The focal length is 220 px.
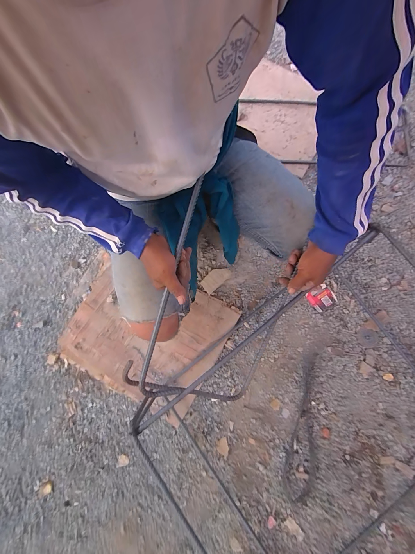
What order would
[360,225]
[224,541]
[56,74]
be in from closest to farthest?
[56,74]
[360,225]
[224,541]

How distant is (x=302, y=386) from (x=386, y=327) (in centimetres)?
33.5

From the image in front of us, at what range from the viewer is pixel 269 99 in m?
0.90

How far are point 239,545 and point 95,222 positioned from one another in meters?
0.92

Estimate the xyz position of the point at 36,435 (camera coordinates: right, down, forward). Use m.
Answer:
(-0.520, 0.480, 0.682)

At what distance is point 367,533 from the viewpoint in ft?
2.07

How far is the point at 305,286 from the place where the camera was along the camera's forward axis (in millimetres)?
456

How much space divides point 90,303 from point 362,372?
2.950 ft

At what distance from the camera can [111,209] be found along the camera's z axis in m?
0.37

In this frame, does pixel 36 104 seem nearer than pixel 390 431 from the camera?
Yes

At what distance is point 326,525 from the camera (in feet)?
2.09

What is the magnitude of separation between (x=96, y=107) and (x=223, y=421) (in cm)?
78.1

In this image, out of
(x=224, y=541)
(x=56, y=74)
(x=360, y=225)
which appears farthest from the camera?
(x=224, y=541)

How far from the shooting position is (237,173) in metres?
0.47

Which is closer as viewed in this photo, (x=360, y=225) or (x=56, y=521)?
(x=360, y=225)

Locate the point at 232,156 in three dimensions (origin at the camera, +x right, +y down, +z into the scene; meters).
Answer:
(0.053, -0.257, 0.479)

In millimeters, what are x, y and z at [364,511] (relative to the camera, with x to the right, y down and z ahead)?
(447, 670, 642)

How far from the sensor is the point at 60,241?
81.9 cm

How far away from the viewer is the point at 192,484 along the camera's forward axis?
65.3 centimetres

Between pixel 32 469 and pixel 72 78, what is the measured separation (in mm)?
967

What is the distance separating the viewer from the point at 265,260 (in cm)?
77.7

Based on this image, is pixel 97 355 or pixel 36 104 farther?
pixel 97 355

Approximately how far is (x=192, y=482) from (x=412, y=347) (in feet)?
2.63
